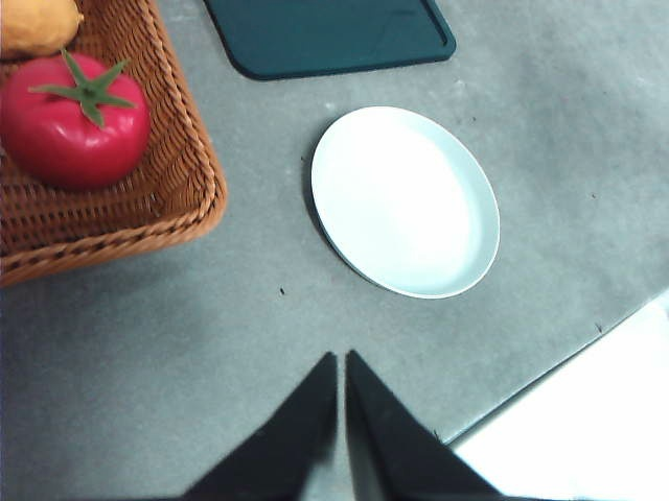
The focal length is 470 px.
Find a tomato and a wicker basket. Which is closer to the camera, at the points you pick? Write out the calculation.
Tomato: at (75, 122), depth ≈ 26.3 cm
Wicker basket: at (54, 230), depth ≈ 30.2 cm
Comparison: 26.3 < 30.2
Answer: tomato
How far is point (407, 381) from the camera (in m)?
0.370
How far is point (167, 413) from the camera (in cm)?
29.8
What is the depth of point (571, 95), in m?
0.609
